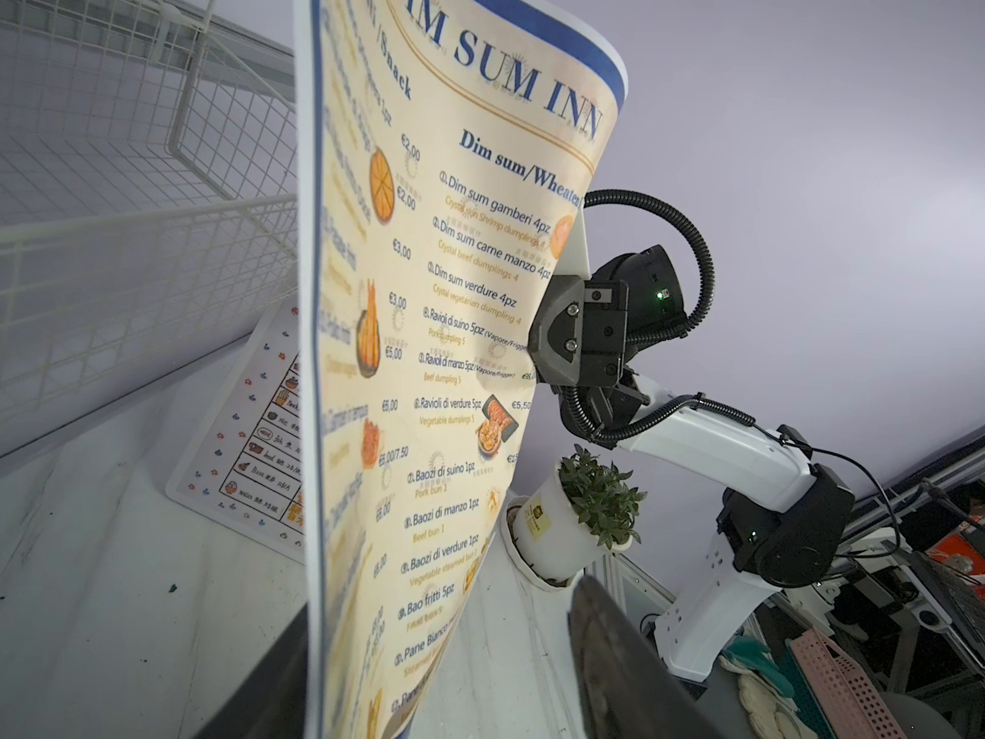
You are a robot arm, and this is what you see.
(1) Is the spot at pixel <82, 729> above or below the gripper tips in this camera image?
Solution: Below.
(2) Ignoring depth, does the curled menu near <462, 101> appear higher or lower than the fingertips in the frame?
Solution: Higher.
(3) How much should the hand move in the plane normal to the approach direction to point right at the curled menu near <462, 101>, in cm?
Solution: 0.2 cm left, 9.9 cm up.
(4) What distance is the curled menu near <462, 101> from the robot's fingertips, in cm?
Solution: 14.5 cm.
